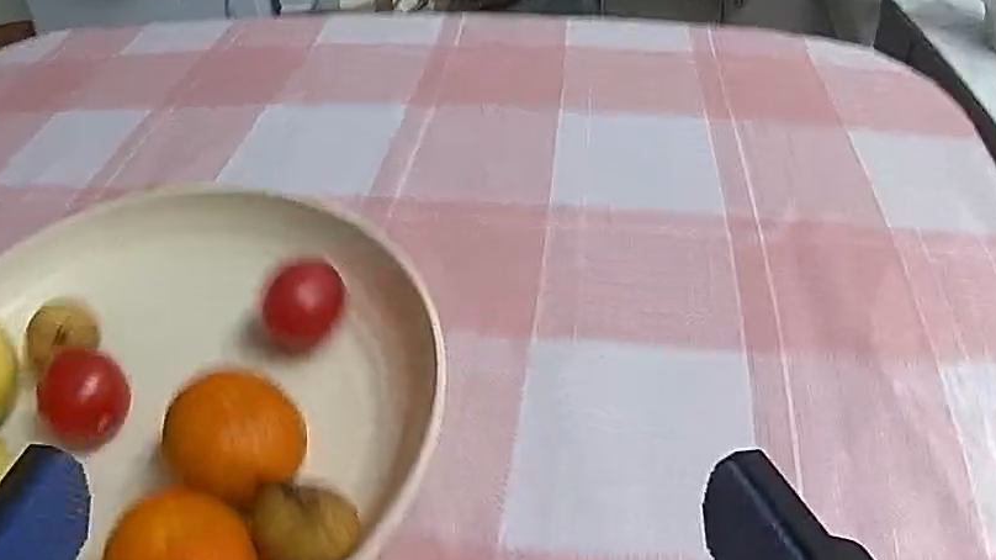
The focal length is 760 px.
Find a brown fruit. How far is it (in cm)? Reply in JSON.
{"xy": [302, 526], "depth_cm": 17.7}
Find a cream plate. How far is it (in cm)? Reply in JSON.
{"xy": [173, 269], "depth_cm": 29.3}
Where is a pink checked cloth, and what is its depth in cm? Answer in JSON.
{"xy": [679, 247], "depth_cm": 28.1}
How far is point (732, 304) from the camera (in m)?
0.25
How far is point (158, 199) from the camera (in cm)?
29.9
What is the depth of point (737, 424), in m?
0.21
